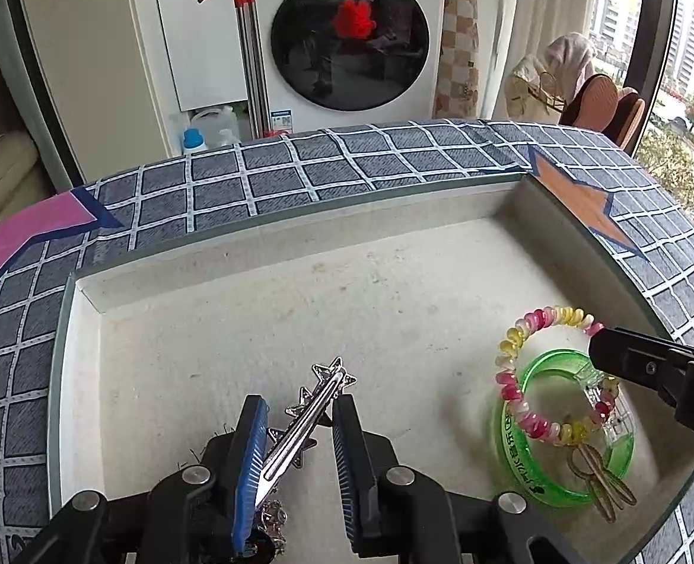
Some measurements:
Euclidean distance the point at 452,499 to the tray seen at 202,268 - 0.16 meters.
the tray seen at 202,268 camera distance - 0.18 meters.
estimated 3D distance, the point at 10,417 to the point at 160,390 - 0.10 meters.
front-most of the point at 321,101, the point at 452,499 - The point at 452,499.
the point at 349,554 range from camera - 0.11 meters.
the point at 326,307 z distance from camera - 0.18 meters.
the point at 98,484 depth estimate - 0.11 meters.
